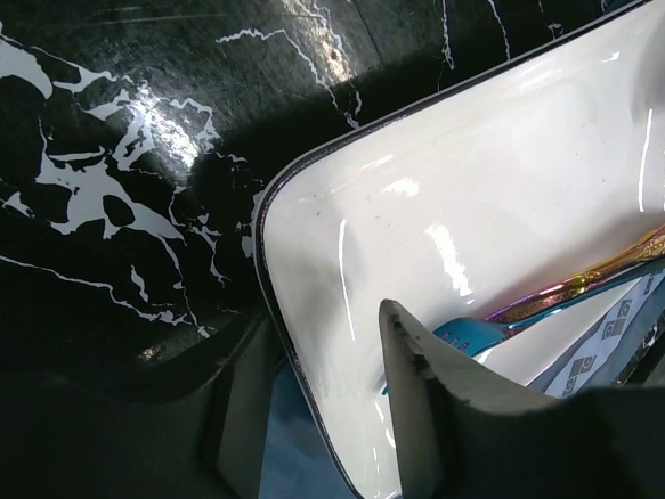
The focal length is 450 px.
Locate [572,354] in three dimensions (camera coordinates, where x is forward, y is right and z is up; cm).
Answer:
(31.3, 17.1, -7.5)

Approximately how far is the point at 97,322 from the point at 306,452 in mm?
107

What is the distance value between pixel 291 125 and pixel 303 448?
132 mm

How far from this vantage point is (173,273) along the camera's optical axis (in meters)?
0.135

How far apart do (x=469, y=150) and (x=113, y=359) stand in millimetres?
146

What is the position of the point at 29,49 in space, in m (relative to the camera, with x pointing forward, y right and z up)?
(0.100, -0.069, 0.045)

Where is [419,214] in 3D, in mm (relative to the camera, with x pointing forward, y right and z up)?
(170, 33, 13)

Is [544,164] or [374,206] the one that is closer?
[374,206]

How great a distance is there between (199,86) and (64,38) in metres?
0.032

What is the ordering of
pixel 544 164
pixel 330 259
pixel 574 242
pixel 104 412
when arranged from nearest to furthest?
pixel 104 412 → pixel 330 259 → pixel 544 164 → pixel 574 242

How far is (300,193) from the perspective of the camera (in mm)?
134

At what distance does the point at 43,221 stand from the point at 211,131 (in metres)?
0.049

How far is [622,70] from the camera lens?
0.211 meters

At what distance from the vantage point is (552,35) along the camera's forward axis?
0.197 metres

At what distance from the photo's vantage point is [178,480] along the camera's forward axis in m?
0.061

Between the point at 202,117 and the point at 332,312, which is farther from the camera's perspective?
the point at 332,312

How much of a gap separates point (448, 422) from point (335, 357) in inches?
3.86

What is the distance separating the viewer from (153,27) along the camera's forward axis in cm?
11.2

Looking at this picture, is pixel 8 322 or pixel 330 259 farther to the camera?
pixel 330 259

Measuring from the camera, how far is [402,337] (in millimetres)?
111

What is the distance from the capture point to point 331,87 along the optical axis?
0.475ft

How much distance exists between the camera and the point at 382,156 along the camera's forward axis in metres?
0.152

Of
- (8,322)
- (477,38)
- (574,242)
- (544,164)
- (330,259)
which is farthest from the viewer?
(574,242)
